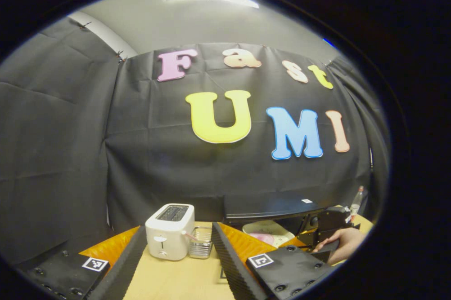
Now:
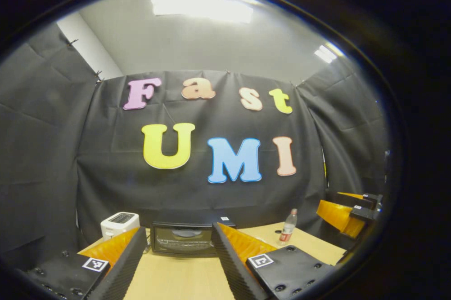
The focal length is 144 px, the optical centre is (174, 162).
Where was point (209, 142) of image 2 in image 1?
[268, 111]
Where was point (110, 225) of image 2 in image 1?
[159, 226]
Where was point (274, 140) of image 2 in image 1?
[327, 113]
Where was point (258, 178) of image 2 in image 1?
[320, 153]
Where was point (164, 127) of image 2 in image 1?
[213, 95]
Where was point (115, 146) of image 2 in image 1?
[154, 121]
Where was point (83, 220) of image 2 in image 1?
[116, 217]
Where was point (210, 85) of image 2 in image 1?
[253, 55]
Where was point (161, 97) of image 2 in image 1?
[201, 67]
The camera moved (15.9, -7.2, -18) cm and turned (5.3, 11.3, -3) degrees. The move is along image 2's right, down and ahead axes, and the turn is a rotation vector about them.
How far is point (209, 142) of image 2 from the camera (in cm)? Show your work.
Same point in image 1: (268, 111)
Lens distortion: too large to triangulate
Estimated depth ≈ 89.2 cm
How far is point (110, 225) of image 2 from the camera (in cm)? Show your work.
Same point in image 1: (159, 226)
Lens distortion: too large to triangulate
Estimated depth ≈ 52.0 cm
